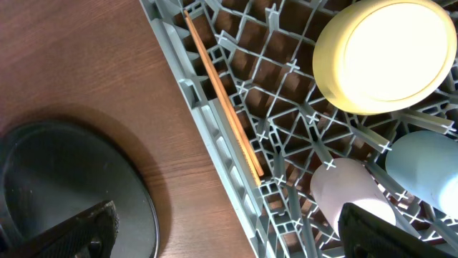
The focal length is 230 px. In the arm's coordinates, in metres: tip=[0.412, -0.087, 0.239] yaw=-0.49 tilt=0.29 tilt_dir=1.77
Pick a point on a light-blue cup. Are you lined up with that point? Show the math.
Light-blue cup: pixel (422, 158)
Where the gripper would land: (259, 120)
Error right in the picture ~ 0.171 m
Error up in the picture ~ -0.025 m
Picture right, in the arm's axes = (cos(yaw), sin(yaw)) = (cos(-0.49), sin(-0.49)) = (0.882, -0.471)
Picture up, in the arm's axes = (-sin(yaw), cos(yaw)) = (0.471, 0.882)
Move = error right * picture right + error up * picture up = 0.171 * (0.882, -0.471) + (-0.025) * (0.471, 0.882) = (0.139, -0.103) m
Goal = tip + move = (0.412, -0.087) + (0.139, -0.103) = (0.551, -0.190) m
Distance to move = sqrt(0.139**2 + (-0.103)**2) = 0.173 m
Lined up (within 0.02 m)? 0.173 >= 0.02, so no
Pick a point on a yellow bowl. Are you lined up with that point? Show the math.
Yellow bowl: pixel (385, 51)
Where the gripper would land: (259, 120)
Error right in the picture ~ 0.111 m
Error up in the picture ~ 0.079 m
Picture right, in the arm's axes = (cos(yaw), sin(yaw)) = (cos(-0.49), sin(-0.49)) = (0.882, -0.471)
Picture up, in the arm's axes = (-sin(yaw), cos(yaw)) = (0.471, 0.882)
Move = error right * picture right + error up * picture up = 0.111 * (0.882, -0.471) + 0.079 * (0.471, 0.882) = (0.135, 0.017) m
Goal = tip + move = (0.412, -0.087) + (0.135, 0.017) = (0.547, -0.070) m
Distance to move = sqrt(0.135**2 + 0.017**2) = 0.136 m
Lined up (within 0.02 m)? 0.136 >= 0.02, so no
